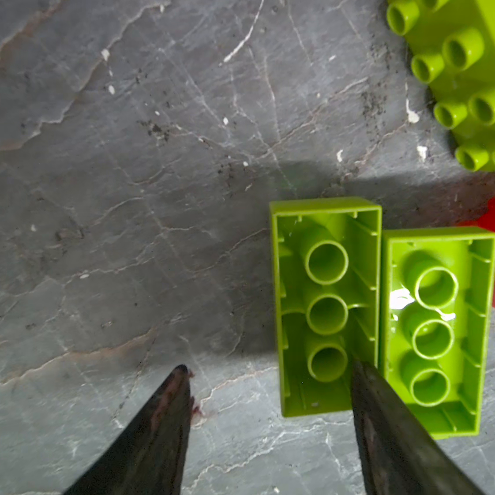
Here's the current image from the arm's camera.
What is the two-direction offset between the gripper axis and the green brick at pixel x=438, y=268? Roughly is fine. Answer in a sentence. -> Shift it 5 cm right and 4 cm up.
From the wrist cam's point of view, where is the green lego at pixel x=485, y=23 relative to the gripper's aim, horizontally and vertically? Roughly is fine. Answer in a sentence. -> The move is 5 cm right and 10 cm up.
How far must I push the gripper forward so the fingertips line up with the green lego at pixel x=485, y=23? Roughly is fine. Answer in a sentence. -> It's 2 cm.
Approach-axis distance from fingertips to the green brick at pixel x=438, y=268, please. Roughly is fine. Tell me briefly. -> Still 1 cm.
